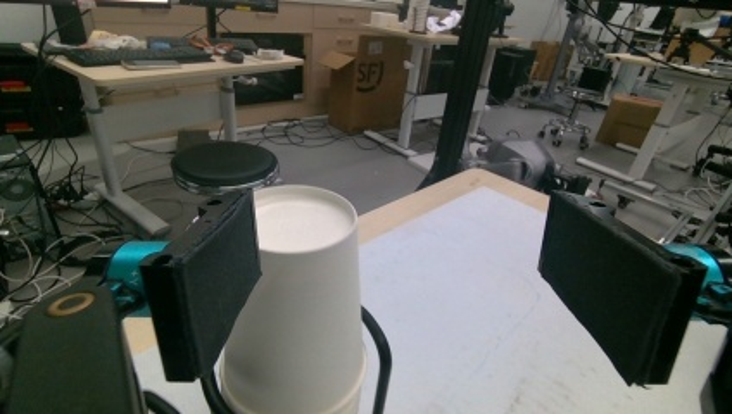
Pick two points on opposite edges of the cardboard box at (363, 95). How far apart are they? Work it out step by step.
True size ≈ 61.8 cm
Edges: (363, 37), (363, 130)
Size in the image = 130 − 37 = 93 px
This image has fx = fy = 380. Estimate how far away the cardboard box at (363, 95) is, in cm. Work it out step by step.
Distance from the camera = focal length × true size / size in the image = 380 × 61.8 / 93 = 252.5 cm
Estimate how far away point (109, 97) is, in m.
1.461
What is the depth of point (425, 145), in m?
2.597
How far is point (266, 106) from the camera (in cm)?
266.2
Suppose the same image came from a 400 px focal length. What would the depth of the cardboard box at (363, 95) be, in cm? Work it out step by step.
Distance from the camera = focal length × true size / size in the image = 400 × 61.8 / 93 = 265.8 cm
